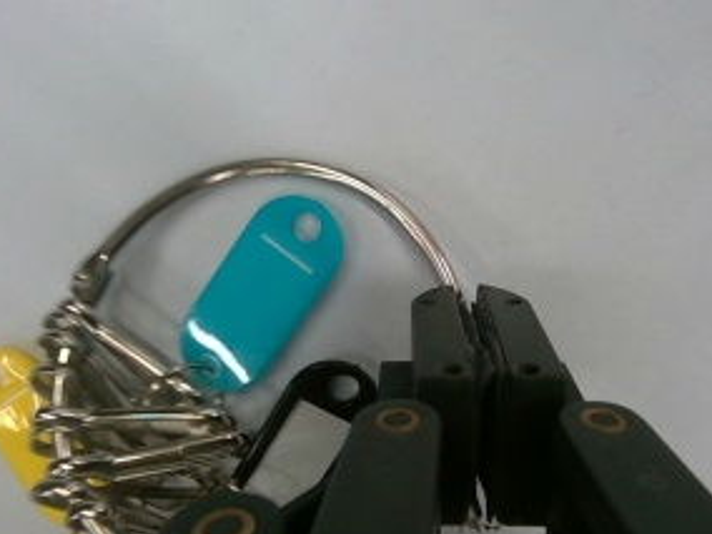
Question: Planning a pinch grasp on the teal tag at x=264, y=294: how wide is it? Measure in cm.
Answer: 2.0 centimeters.

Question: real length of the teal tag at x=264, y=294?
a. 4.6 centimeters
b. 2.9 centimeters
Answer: a

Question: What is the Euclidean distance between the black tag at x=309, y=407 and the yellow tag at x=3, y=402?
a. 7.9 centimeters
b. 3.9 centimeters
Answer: a

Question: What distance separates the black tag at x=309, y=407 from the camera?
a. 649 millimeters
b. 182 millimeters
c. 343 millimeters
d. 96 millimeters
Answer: d

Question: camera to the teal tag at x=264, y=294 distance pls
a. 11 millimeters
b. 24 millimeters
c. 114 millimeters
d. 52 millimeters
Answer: c

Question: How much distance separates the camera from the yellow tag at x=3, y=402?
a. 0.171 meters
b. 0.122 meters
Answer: b

